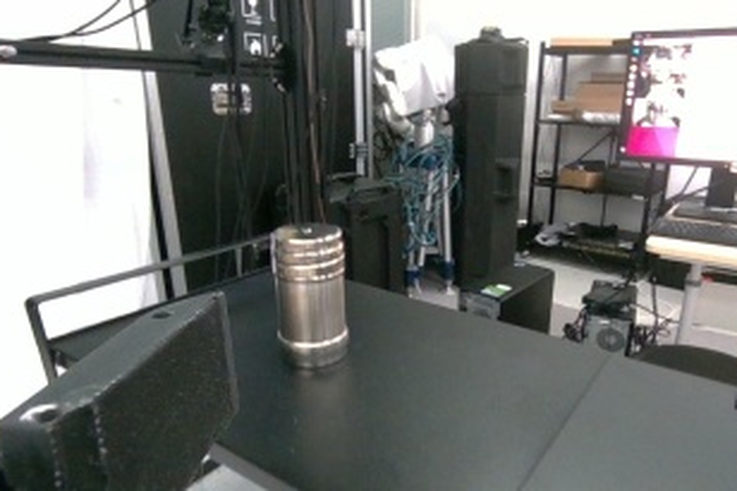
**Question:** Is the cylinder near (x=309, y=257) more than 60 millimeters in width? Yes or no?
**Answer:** no

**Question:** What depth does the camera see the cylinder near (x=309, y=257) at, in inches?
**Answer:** It's 11.2 inches away.

